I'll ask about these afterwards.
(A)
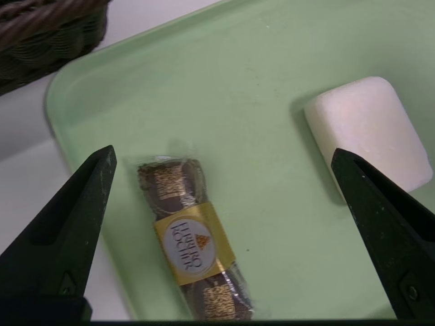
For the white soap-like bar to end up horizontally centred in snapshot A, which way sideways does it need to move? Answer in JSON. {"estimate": "left"}
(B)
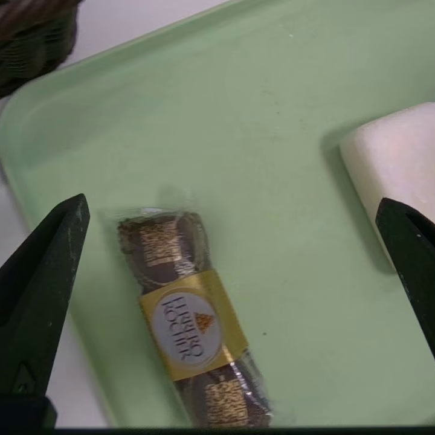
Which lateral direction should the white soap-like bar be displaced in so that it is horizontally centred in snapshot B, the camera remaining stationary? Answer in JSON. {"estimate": "left"}
